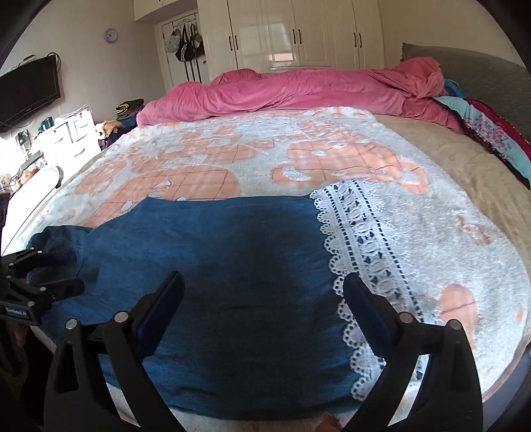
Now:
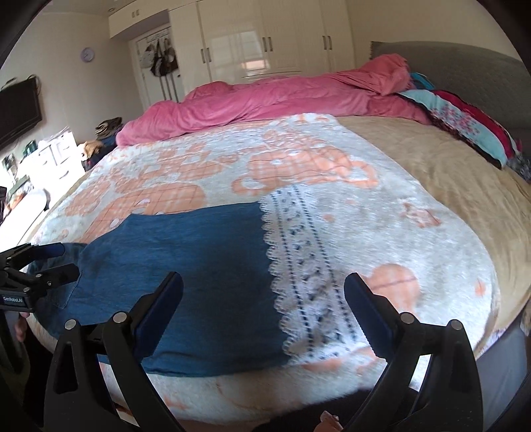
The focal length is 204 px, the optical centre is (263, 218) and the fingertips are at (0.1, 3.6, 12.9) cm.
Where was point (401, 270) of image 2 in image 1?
[464, 292]
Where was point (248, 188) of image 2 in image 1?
[291, 179]
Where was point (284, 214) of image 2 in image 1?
[346, 216]
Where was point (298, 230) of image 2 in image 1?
[366, 238]
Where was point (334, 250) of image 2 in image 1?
[409, 266]
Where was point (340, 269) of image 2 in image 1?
[420, 291]
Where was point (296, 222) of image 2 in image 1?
[364, 227]
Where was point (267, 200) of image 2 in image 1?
[321, 195]
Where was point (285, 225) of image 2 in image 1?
[349, 229]
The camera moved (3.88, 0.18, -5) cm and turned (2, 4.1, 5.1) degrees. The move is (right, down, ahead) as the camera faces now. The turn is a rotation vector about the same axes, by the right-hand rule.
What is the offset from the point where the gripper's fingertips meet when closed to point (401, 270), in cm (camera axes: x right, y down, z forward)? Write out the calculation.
Same point in image 1: (464, 292)
Lens distortion: too large to triangulate
Depth: about 16.2 cm
Right of the camera: about 13.5 cm
Down from the camera: about 5.1 cm
Offset = (right, down, depth) - fingertips = (13.5, 5.1, 16.2) - (0.1, 3.6, 12.9) = (13.4, 1.5, 3.3) cm
Between the fingers? no
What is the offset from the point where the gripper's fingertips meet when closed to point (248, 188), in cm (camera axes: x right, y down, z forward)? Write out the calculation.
Same point in image 1: (291, 179)
Lens distortion: small
Corrected for the turn = (291, 179) rotated by (-2, -4.1, -5.1) degrees = (273, 185)
Parallax in x = 273 - 248 = 25 px
Pixels from centre = 273 - 263 = 10 px
Depth = (focal length * move right - pixels from centre * move ahead) / parallax = (204 * 3.88 - 10 * (-5)) / 25 = (791.52 - (-50)) / 25 = 841.52 / 25 = 33.7 cm
Right of the camera = (x - centre x) * depth / focal length = (248 - 263) * 33.7 / 204 = -2.5 cm
Down from the camera = (y - centre y) * depth / focal length = (188 - 218) * 33.7 / 204 = -5.0 cm
Offset = (right, down, depth) - fingertips = (-2.5, -5.0, 33.7) - (0.1, 3.6, 12.9) = (-2.6, -8.6, 20.8) cm
Between the fingers? no
